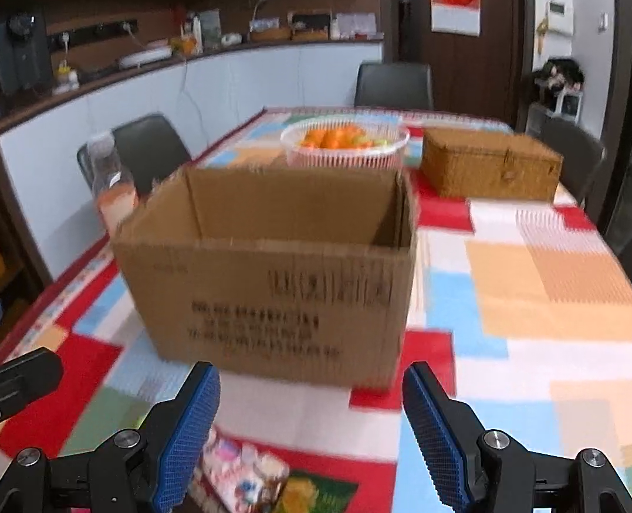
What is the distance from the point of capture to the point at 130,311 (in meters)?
0.408

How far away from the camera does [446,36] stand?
1.985 meters

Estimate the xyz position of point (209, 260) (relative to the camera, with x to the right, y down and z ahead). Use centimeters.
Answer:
(-7.4, 0.3, 24.4)

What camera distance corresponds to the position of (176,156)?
1050mm

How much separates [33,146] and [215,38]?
164.1cm

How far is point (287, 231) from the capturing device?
0.391 metres

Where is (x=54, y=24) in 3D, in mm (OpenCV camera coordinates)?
(-1164, -1063, 1052)

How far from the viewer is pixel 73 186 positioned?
0.983 m

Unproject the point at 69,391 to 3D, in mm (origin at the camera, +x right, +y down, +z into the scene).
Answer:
(-265, 143, 303)

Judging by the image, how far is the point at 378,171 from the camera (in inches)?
13.26

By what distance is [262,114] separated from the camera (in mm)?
1209

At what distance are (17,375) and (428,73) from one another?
1.911 meters

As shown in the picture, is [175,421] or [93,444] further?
[93,444]

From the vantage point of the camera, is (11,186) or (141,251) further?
(11,186)

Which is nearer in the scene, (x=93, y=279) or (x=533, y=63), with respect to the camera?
(x=93, y=279)

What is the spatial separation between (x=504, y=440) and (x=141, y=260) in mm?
263

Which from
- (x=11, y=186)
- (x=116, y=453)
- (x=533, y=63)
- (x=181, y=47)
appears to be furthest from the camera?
(x=533, y=63)

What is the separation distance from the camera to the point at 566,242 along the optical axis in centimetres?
48.3

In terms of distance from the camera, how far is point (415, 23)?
1980mm

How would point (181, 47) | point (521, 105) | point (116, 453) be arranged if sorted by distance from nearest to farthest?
point (116, 453) → point (181, 47) → point (521, 105)

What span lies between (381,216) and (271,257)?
0.542 feet

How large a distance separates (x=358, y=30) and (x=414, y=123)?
1.309 meters

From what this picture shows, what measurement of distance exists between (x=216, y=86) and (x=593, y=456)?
2.126 m
